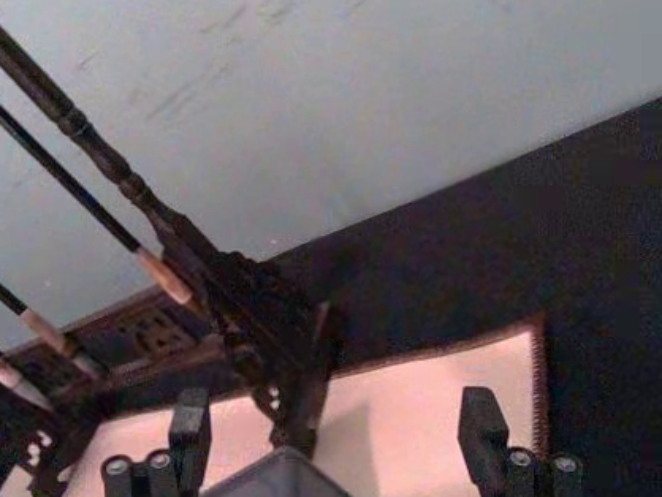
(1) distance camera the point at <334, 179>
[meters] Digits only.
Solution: 0.477
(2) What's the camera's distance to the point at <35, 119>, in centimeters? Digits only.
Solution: 51.0
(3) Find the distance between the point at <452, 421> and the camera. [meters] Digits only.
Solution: 0.293
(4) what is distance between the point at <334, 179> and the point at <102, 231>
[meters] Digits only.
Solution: 0.252
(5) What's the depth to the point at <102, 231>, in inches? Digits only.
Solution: 23.2
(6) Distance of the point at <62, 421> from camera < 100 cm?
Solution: yes
